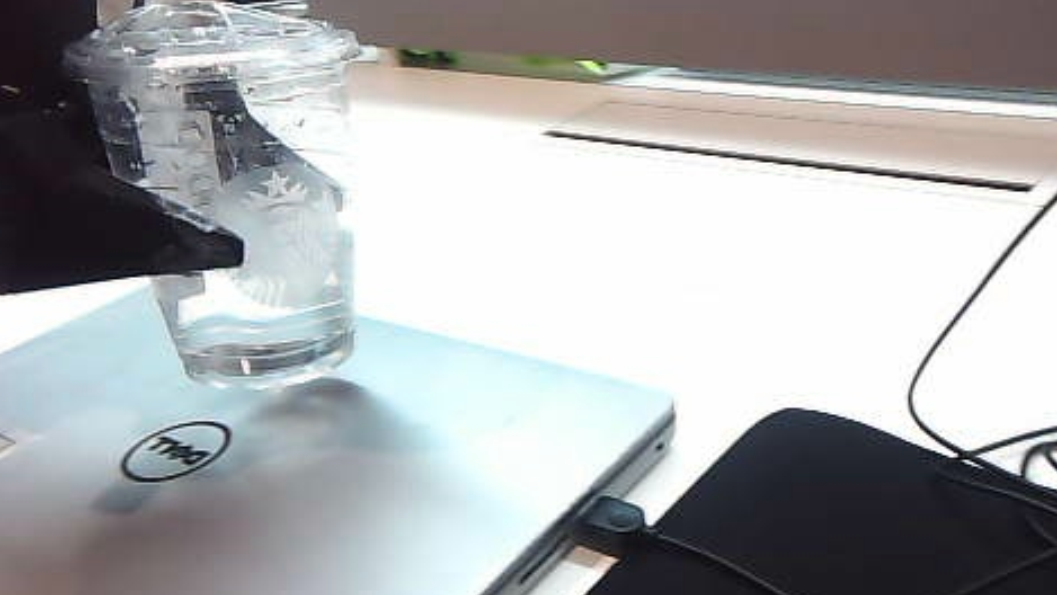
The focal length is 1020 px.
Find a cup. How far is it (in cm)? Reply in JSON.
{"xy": [219, 98], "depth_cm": 33.5}
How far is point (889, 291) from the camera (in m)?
0.505
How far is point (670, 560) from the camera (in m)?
0.335
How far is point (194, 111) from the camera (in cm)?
33.5
